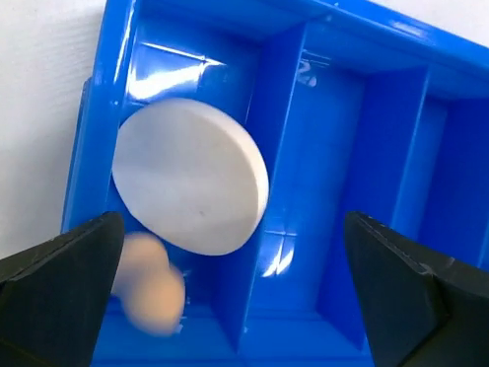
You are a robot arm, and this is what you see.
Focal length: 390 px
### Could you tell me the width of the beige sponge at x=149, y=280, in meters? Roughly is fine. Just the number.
0.03

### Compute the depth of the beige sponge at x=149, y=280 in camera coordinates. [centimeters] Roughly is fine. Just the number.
19

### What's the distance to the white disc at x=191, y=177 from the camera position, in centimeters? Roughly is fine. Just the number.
21

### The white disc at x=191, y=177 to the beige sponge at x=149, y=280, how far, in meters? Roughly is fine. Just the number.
0.06

